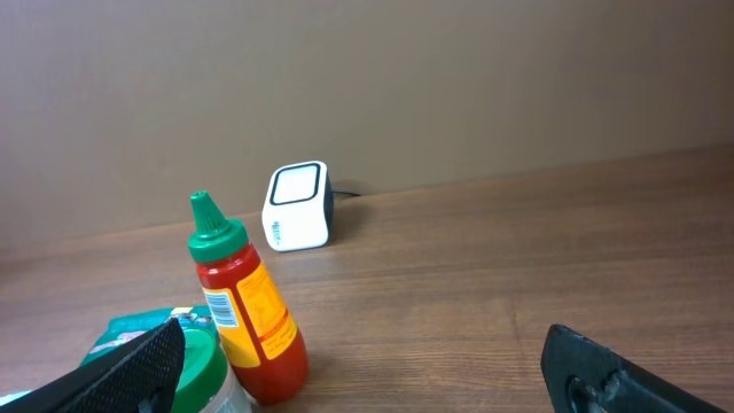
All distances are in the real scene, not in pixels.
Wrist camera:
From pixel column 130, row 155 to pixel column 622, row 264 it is 75.0 centimetres.
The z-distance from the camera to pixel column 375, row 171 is 62.3 centimetres.
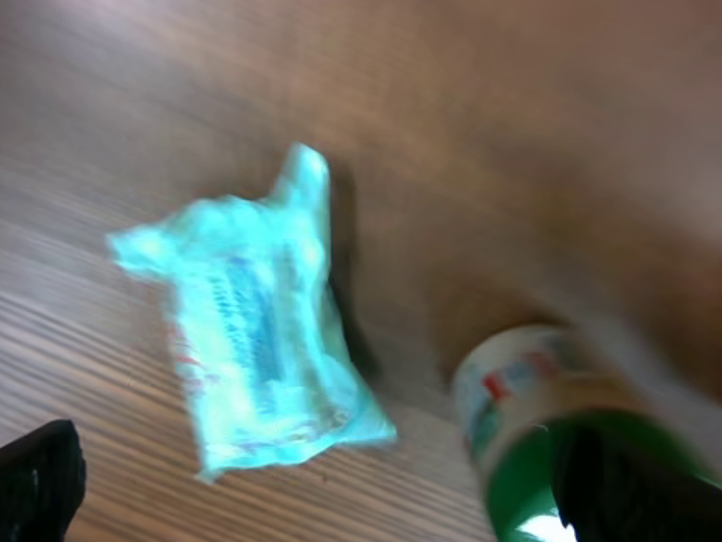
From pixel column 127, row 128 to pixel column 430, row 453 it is 19.9 centimetres.
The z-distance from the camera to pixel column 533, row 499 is 14.5 centimetres.
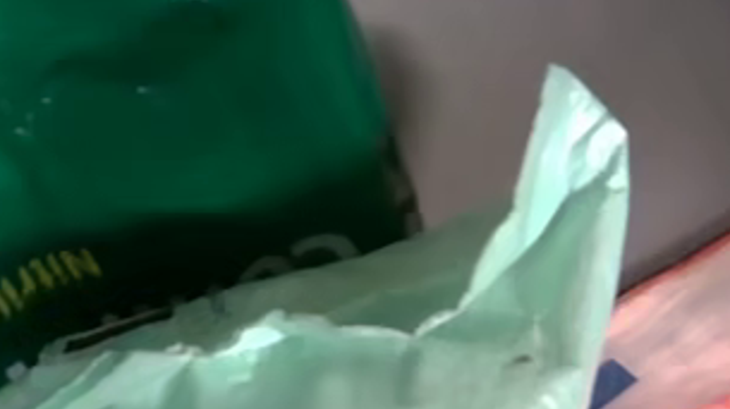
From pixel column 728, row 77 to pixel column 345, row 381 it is 5.9 centimetres.
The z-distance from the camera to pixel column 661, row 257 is 10.3 centimetres.
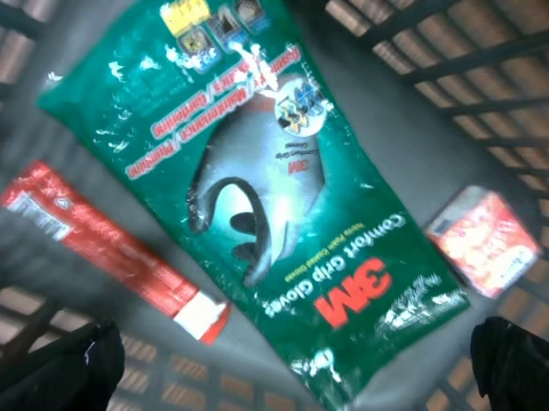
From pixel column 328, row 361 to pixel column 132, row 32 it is 24.0 centimetres.
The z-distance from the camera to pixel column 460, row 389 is 28.4 centimetres.
